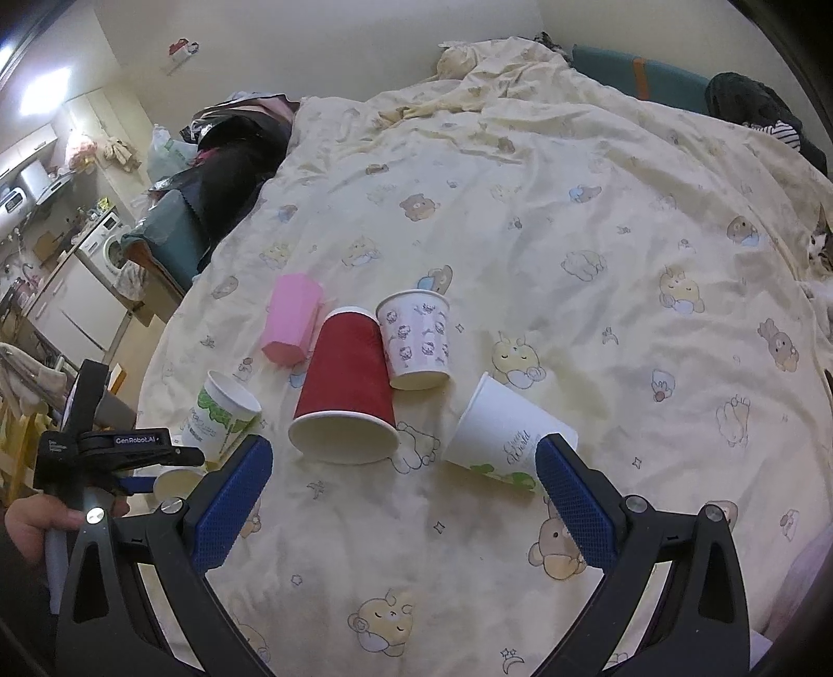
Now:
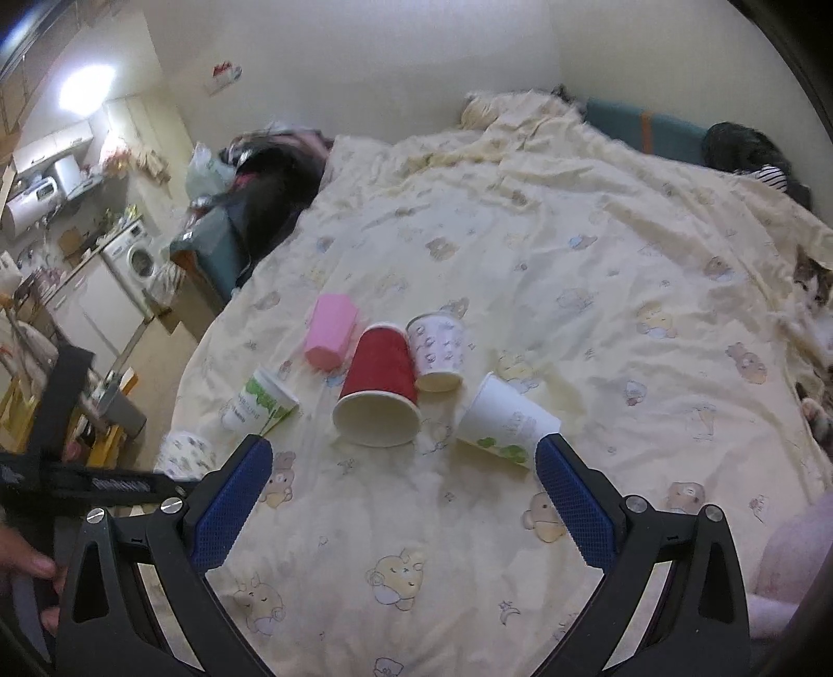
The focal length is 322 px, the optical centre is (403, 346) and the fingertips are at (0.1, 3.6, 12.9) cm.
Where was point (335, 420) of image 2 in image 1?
[293, 440]
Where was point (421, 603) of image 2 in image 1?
[413, 649]
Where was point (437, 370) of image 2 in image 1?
[415, 368]
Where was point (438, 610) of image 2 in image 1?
[432, 657]
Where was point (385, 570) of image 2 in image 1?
[369, 615]
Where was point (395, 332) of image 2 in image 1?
[363, 319]
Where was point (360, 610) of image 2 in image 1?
[346, 656]
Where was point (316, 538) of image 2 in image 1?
[290, 576]
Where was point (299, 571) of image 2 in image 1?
[277, 612]
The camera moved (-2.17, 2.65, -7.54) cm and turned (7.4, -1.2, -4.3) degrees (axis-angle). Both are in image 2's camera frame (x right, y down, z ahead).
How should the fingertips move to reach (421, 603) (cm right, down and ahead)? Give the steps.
Match in image 1: (413, 649)
Lens distortion: too large to triangulate
Depth by eye ≈ 19.7 cm
Right of the camera ≈ 1.5 cm
Down from the camera ≈ 20.7 cm
Offset = (right, down, depth) - fingertips = (1.5, 20.7, 19.7) - (0.1, 3.6, 12.9) = (1.4, 17.1, 6.8) cm
Would closing now pinch that exact spot? no
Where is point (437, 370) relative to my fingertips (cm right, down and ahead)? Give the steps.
Match in image 1: (415, 368)
Lens distortion: small
Corrected for the turn = (415, 368) rotated by (-7.4, 1.2, 4.3) degrees = (419, 412)
Parallax in y = 412 - 370 = 42 px
Pixels from centre = 412 - 346 = 66 px
Depth = (focal length × move down - pixels from centre × move ahead) / parallax = (322 × 2.65 - 66 × (-7.54)) / 42 = (853.3 - (-497.64)) / 42 = 1350.94 / 42 = 32.2 cm
Right of the camera = (x - centre x) × depth / focal length = (437 - 403) × 32.2 / 322 = 3.4 cm
Down from the camera = (y - centre y) × depth / focal length = (370 - 346) × 32.2 / 322 = 2.4 cm
Offset = (right, down, depth) - fingertips = (3.4, 2.4, 32.2) - (0.1, 3.6, 12.9) = (3.3, -1.2, 19.3) cm
Would closing now pinch that exact spot? no
